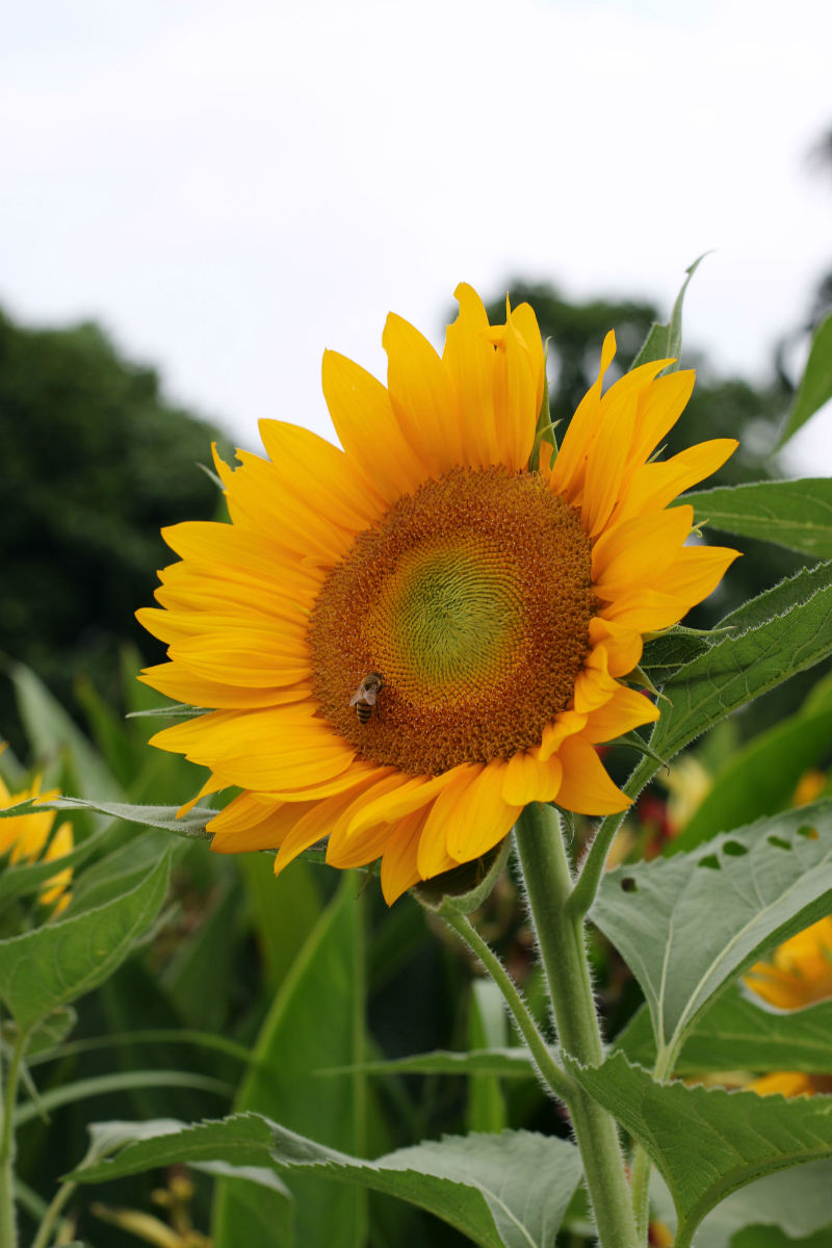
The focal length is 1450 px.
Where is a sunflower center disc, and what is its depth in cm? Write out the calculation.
Position in the image: (457, 620)
Opposite edges: (362, 755), (546, 488)
Apparent size = √((546 − 362)² + (755 − 488)²) = 324 px
Actual size ≈ 8.9 cm
Depth = focal length × actual size ÷ apparent size = 1450 × 8.9 ÷ 324 = 39.8 cm
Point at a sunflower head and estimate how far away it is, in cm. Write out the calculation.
Position in the image: (427, 600)
Opposite edges: (213, 845), (663, 361)
Apparent size = √((663 − 213)² + (845 − 361)²) = 661 px
Actual size ≈ 17.8 cm
Depth = focal length × actual size ÷ apparent size = 1450 × 17.8 ÷ 661 = 39.0 cm
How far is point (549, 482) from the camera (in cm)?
38.9
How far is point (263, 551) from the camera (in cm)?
41.6
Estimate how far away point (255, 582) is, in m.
0.413
